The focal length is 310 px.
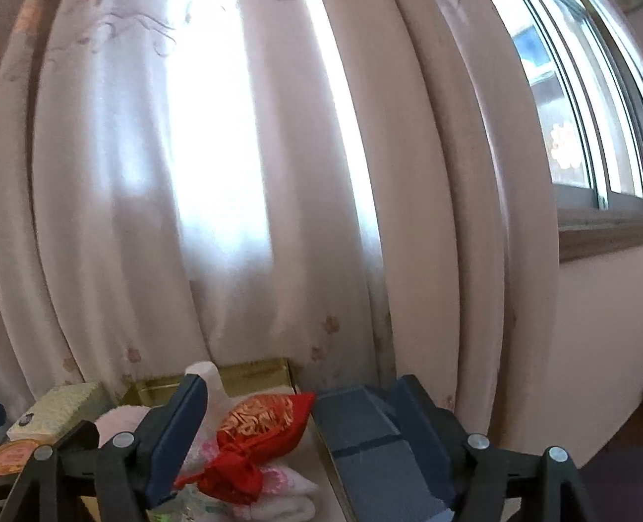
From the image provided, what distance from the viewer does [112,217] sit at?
262 mm

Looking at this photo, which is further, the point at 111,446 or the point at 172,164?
the point at 172,164

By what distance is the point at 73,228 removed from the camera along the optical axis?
0.855ft

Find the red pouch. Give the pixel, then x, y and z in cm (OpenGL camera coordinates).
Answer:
[260,431], at (-3.9, -11.2, -17.6)

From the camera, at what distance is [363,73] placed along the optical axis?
0.697 feet

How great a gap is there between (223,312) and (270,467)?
0.187 metres

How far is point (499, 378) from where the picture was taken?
0.298 m

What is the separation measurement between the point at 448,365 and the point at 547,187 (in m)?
0.219

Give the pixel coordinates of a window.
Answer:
(593, 104)

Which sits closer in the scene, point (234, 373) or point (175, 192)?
point (175, 192)

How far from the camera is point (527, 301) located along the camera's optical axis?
0.889 feet

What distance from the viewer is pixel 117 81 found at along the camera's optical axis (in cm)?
23.8

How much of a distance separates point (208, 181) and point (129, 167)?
88 millimetres

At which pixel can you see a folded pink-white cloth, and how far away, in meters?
(283, 501), 0.139 meters

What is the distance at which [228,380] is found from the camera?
0.331 meters

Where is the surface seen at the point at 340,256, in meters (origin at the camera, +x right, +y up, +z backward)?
(0.019, 0.005, -0.315)

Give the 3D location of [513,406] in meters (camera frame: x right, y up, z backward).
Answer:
(0.238, -0.166, -0.286)

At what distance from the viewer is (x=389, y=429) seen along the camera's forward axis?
25.8cm

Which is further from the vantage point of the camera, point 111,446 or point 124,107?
point 124,107

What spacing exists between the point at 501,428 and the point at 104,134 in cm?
57.6
